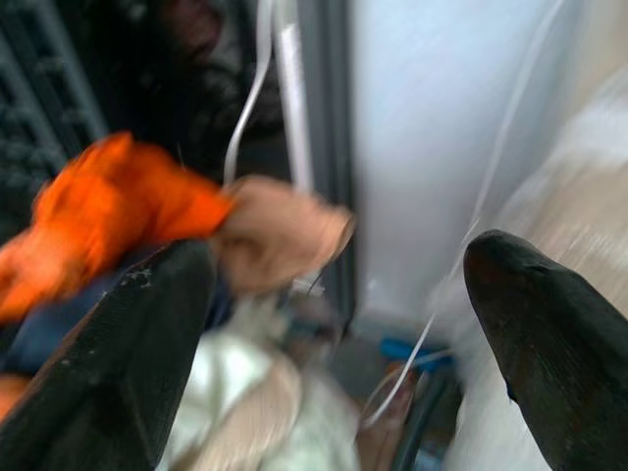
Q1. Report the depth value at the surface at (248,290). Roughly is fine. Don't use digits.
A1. thirty-eight centimetres

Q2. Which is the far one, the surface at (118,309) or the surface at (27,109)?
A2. the surface at (27,109)

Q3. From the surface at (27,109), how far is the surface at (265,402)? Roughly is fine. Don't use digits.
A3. one hundred twenty-four centimetres

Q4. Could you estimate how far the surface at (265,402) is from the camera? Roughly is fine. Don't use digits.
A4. twenty-eight centimetres

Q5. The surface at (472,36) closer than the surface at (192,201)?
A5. no

